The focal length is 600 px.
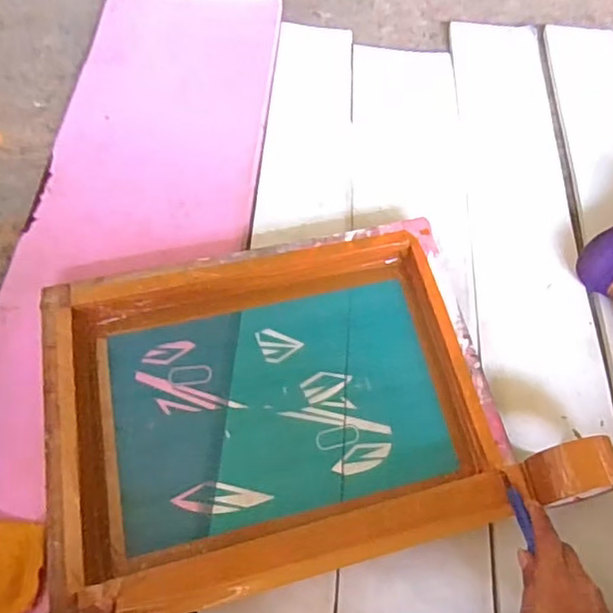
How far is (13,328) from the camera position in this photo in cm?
73.9

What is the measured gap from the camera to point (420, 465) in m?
0.64

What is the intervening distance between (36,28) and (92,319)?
1.721 ft

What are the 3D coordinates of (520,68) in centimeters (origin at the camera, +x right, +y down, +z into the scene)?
(33.8, -37.2, 89.6)

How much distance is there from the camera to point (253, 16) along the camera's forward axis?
0.95m

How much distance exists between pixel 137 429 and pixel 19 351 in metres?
0.16

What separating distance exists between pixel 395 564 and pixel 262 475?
169 millimetres

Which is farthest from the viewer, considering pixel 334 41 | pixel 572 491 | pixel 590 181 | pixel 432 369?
pixel 334 41

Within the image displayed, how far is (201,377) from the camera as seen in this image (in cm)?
70.8

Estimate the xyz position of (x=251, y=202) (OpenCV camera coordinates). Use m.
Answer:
(-0.067, -0.138, 0.811)

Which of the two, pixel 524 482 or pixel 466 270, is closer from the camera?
pixel 524 482

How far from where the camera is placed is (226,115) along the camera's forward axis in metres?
0.87

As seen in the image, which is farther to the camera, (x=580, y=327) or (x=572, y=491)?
(x=580, y=327)

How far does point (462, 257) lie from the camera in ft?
2.46

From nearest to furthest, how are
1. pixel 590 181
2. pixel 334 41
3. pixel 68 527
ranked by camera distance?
pixel 68 527
pixel 590 181
pixel 334 41

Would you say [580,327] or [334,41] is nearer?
[580,327]

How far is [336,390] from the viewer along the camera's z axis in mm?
690

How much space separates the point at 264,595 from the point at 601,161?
70.5 cm

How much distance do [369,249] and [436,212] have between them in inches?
4.86

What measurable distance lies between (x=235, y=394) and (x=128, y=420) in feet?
0.38

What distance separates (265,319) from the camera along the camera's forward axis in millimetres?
727

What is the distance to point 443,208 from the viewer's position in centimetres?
78.4

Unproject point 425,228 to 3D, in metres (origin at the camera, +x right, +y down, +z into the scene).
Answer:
(0.151, -0.097, 0.729)
